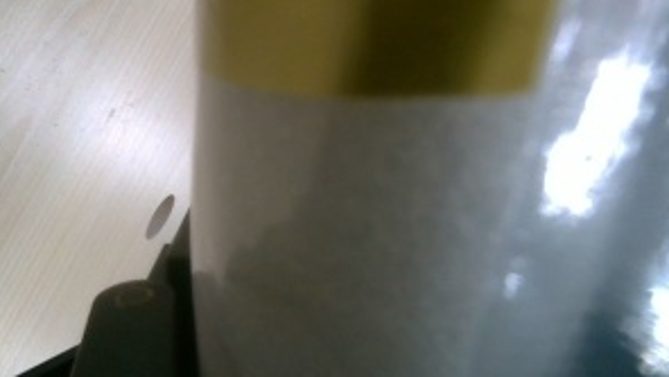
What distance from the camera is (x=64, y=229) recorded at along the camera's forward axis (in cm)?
30.5

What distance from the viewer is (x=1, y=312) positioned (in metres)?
0.27

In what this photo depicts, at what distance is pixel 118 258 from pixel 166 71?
0.18m

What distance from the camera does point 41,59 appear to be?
0.694ft

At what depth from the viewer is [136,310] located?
2.79 inches

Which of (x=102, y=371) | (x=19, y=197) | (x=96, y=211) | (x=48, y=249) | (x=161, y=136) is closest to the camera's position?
(x=102, y=371)

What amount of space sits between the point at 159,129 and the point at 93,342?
0.35 meters

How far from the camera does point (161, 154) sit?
0.41 meters

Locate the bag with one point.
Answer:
[392, 193]

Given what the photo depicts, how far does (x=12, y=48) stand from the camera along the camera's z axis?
191 millimetres

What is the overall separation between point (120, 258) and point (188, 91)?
0.542ft

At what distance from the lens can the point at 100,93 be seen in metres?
0.28

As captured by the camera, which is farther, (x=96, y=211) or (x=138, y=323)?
(x=96, y=211)

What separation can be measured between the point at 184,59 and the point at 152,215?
16.7 centimetres

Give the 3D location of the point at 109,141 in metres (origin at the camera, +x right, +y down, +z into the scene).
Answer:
(-0.148, -0.031, 0.310)

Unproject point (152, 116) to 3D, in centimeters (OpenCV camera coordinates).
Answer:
(-13.8, -5.5, 35.9)

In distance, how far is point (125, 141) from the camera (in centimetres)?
33.2

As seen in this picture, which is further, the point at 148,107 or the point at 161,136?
the point at 161,136
